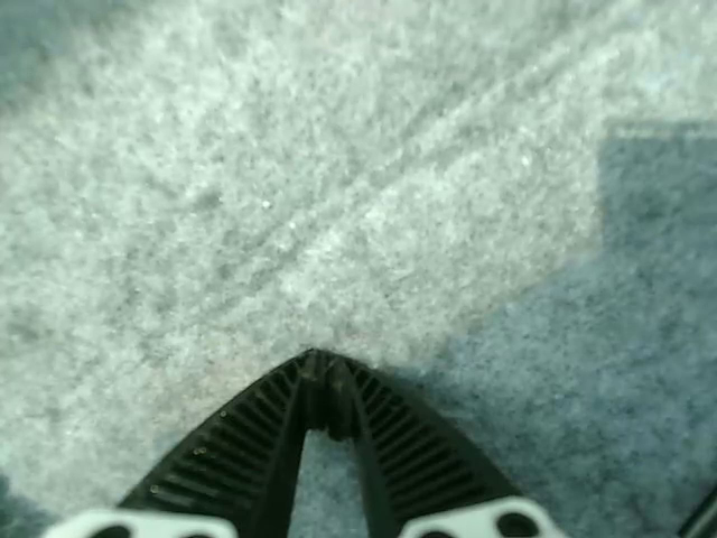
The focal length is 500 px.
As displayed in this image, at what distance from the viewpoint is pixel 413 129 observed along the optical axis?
0.124 metres

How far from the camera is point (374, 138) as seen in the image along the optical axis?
12.6cm

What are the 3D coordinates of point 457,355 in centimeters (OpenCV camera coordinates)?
(2.3, 2.3, 13.6)

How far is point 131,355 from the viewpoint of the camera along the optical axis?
0.151m

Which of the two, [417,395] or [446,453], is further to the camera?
[417,395]

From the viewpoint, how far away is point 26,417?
0.162 m

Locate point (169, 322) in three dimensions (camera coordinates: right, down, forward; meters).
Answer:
(-0.059, 0.015, 0.147)

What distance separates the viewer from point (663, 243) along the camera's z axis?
0.403 ft

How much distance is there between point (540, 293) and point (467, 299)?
0.018m

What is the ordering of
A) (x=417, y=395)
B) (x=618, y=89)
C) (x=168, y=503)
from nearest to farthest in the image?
(x=168, y=503), (x=618, y=89), (x=417, y=395)

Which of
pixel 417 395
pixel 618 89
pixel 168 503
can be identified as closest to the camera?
pixel 168 503

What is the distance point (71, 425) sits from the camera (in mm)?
159

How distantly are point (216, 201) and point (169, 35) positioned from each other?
0.042 m

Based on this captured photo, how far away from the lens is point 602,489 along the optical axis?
14.1cm

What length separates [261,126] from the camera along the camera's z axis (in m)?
0.129

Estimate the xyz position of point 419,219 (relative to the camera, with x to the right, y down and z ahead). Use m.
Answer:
(0.012, -0.013, 0.127)

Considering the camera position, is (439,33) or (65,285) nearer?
(439,33)

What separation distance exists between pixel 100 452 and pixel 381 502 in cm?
11.9

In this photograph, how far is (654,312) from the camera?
0.417ft

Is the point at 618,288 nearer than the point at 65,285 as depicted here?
Yes

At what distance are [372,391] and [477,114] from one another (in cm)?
6.9

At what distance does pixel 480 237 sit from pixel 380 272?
2.7cm

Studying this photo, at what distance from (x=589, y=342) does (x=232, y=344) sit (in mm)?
98
